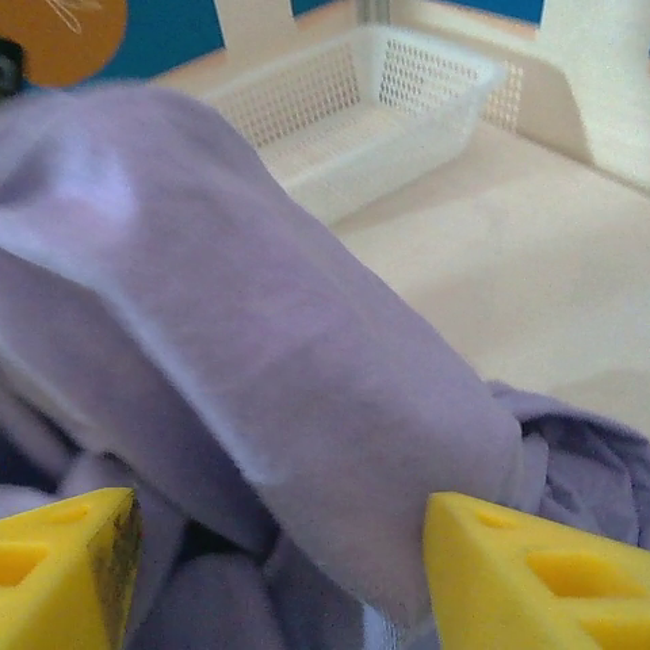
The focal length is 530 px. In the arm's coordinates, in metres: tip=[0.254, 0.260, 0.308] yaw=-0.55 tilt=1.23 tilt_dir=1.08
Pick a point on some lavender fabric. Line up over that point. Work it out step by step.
Lavender fabric: at (140, 318)
Where the gripper would land: (282, 515)
Gap right in the picture ≈ -0.017 m
Gap up in the picture ≈ 0.016 m
Picture right, in the arm's axes = (cos(yaw), sin(yaw)) = (cos(-0.55), sin(-0.55)) = (0.853, -0.523)
Picture up, in the arm's axes = (-sin(yaw), cos(yaw)) = (0.523, 0.853)
Move = gap right × picture right + gap up × picture up = -0.017 × (0.853, -0.523) + 0.016 × (0.523, 0.853) = (-0.006, 0.023) m
Goal = tip + move = (0.254, 0.260) + (-0.006, 0.023) = (0.248, 0.283) m
Distance to move = √((-0.006)² + 0.023²) = 0.024 m
Lined up to begin with (within 0.02 m)? 0.024 ≥ 0.02, so no
